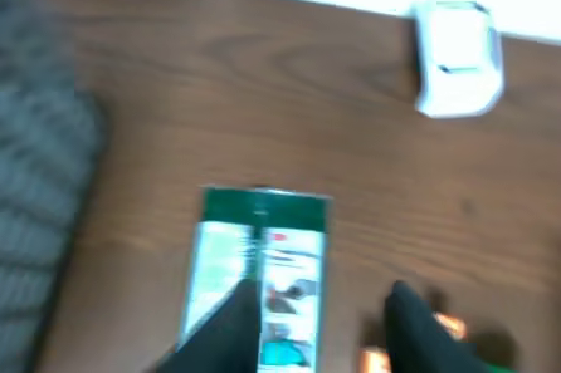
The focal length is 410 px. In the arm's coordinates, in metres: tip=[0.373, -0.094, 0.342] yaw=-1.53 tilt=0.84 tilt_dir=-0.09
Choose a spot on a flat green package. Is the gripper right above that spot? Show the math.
Flat green package: pixel (258, 270)
Where the gripper would land: (267, 312)
Gap right in the image ~ -0.010 m
Gap up in the image ~ 0.040 m
Image right, in the arm's axes = (cos(yaw), sin(yaw)) = (cos(-1.53), sin(-1.53)) = (0.041, -0.999)
Image up, in the arm's axes = (-sin(yaw), cos(yaw)) = (0.999, 0.041)
Move = gap right * image right + gap up * image up = -0.010 * (0.041, -0.999) + 0.040 * (0.999, 0.041) = (0.040, 0.012) m
New position = tip + move = (0.373, -0.094) + (0.040, 0.012) = (0.413, -0.082) m
Length of the move = sqrt(0.040**2 + 0.012**2) = 0.042 m
Lined up (within 0.02 m)? 0.042 >= 0.02, so no
